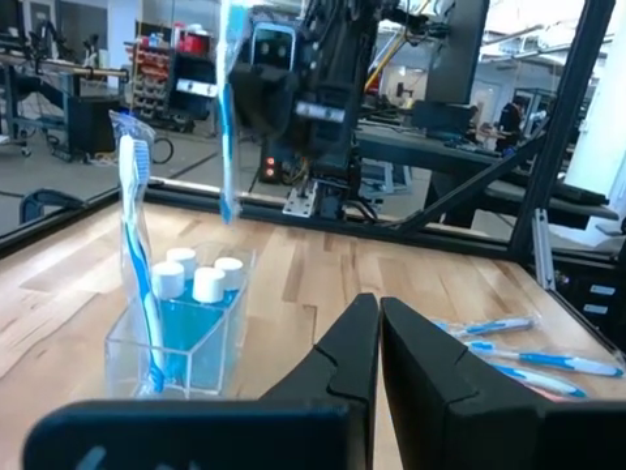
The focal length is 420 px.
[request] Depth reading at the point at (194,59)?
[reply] 40.8 cm
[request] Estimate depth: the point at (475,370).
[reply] 6.5 cm
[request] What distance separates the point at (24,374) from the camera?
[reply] 35.4 cm
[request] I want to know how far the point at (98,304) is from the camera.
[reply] 45.4 cm
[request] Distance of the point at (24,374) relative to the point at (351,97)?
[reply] 36.7 cm
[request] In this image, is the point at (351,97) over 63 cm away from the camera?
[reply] No
